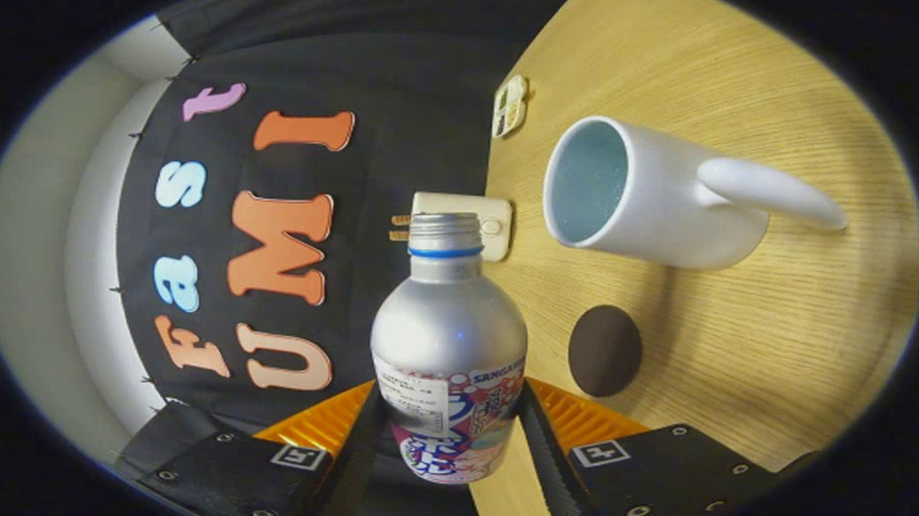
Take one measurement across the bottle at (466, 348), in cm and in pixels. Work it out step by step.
Actual span: about 5.7 cm
Opposite edges: (371, 348), (526, 348)
Span in pixels = 526 - 371 = 155 px
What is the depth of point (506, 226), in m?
0.499
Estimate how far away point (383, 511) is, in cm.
76.0
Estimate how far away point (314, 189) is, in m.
0.760
